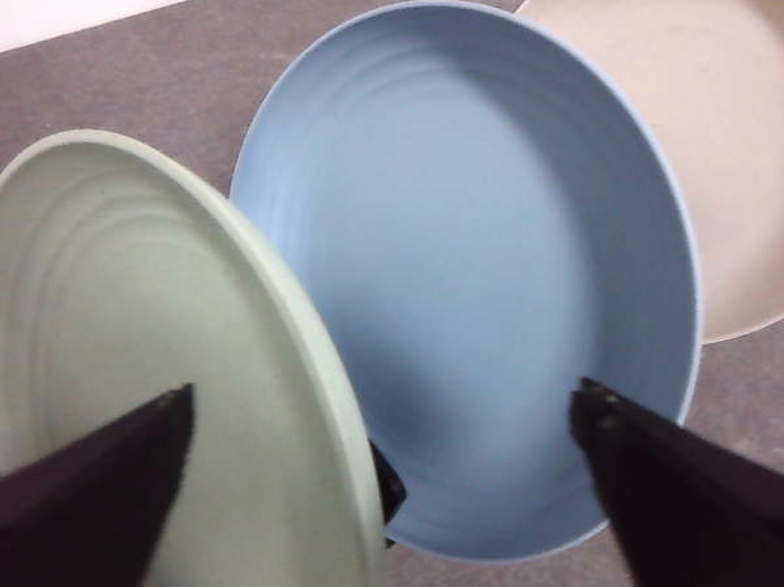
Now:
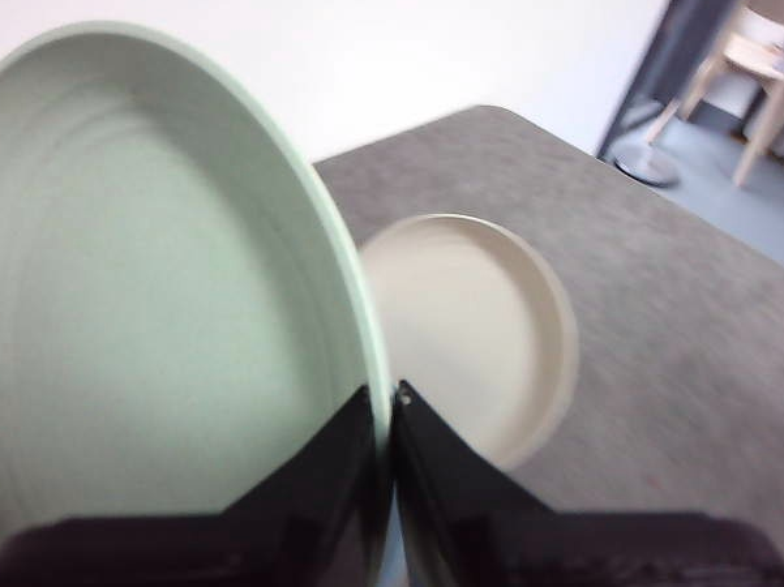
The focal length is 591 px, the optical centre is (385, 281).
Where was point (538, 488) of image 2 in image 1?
[754, 366]
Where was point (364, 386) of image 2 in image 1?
on the gripper
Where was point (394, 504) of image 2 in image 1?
on the gripper
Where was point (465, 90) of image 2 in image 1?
out of view
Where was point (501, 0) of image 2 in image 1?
out of view
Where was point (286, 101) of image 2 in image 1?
out of view
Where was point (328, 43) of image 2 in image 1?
out of view
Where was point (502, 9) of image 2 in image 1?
out of view
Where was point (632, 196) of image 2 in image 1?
out of view
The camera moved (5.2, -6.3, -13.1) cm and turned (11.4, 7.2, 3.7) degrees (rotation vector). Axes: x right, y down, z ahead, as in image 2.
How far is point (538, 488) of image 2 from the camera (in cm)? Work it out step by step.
Match in image 1: (754, 366)
Lens distortion: small
Corrected for the turn = (754, 366) rotated by (-11.4, -7.2, -3.7) degrees = (679, 459)
Parallax in x = 679 - 538 = 141 px
Pixels from centre = 679 - 385 = 294 px
Depth = (focal length × move right - pixels from centre × move ahead) / parallax = (591 × 5.2 - 294 × (-13.1)) / 141 = (3073.2 - (-3851.4)) / 141 = 6924.6 / 141 = 49.1 cm
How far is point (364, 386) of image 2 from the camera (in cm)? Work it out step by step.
Match in image 1: it moves with the camera, so can't triangulate
Depth ≈ 12.6 cm
